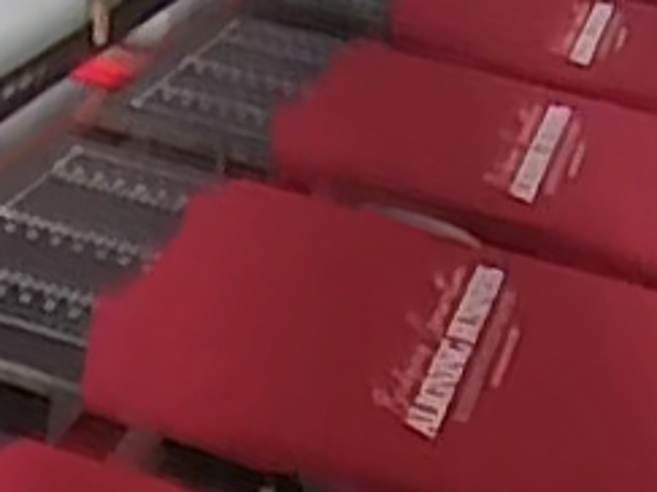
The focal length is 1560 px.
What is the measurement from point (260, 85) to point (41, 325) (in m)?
0.704

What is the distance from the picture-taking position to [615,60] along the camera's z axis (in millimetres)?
1976

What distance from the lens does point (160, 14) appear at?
195.7cm

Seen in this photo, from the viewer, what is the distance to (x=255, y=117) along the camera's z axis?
1730 millimetres

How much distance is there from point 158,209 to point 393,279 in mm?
221

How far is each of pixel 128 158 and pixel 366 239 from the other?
0.258 meters

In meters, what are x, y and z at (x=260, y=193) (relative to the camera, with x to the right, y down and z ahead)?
(-0.063, -0.049, 1.450)

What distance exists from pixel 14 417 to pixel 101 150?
1.478ft

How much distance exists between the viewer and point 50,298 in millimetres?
1194

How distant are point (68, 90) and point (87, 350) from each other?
54.1 centimetres

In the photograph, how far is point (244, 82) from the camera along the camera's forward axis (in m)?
1.795

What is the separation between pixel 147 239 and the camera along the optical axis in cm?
134.7

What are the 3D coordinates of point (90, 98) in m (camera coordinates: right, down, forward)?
(-0.256, -0.158, 1.666)

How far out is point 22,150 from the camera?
4.964 ft

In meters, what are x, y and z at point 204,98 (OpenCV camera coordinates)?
(-0.138, -0.164, 1.728)

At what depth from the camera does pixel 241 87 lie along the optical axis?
5.848ft

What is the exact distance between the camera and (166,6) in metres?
1.948

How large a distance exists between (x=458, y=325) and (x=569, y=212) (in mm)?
384
